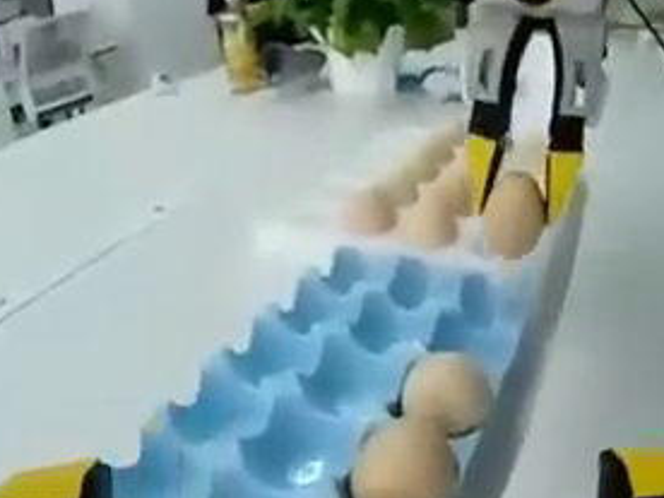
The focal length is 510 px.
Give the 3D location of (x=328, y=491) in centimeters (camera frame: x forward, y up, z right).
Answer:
(19.1, -9.9, -0.2)

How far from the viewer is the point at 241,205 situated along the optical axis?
0.521 m

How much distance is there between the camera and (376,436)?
8.03 inches

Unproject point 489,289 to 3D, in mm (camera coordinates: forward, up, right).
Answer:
(317, -27, 101)

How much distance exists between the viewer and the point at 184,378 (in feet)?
1.002

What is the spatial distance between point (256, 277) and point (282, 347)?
0.387ft

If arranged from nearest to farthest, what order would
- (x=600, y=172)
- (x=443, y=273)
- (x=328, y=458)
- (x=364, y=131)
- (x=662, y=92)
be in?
(x=328, y=458)
(x=443, y=273)
(x=600, y=172)
(x=364, y=131)
(x=662, y=92)

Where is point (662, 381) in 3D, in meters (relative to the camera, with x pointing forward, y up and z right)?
(0.262, -0.085, 0.204)

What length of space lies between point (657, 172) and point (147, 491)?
62.7 centimetres

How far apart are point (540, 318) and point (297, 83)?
789 millimetres

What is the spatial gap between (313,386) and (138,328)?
0.544 feet

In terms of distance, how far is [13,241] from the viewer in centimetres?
48.8

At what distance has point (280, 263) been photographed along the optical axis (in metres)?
0.413

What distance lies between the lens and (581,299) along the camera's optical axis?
34.4 centimetres

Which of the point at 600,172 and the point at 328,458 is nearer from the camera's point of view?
the point at 328,458

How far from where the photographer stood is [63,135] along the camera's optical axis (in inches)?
33.43

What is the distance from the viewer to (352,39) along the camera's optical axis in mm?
773

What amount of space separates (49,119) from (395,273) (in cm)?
265.2

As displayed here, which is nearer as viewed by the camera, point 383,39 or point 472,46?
point 472,46

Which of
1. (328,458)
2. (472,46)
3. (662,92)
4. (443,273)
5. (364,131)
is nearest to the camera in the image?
(328,458)

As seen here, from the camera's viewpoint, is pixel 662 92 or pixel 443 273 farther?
pixel 662 92

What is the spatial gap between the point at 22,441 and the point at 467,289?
0.297 metres

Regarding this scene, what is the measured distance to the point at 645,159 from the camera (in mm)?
574
